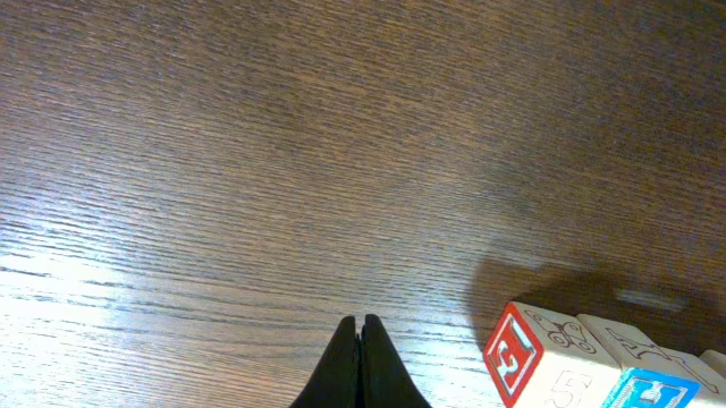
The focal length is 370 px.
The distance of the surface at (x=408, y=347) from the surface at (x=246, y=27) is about 14 centimetres.
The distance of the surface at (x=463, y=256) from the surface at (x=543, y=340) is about 4 centimetres.
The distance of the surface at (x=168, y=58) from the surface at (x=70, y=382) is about 14 centimetres.
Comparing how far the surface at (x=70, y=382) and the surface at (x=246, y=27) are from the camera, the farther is the surface at (x=70, y=382).
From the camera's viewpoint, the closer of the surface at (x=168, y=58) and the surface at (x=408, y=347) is the surface at (x=168, y=58).
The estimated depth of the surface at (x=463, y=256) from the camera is 14 centimetres.
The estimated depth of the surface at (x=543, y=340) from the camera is 13 centimetres.
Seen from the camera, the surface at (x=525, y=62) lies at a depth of 12 centimetres.
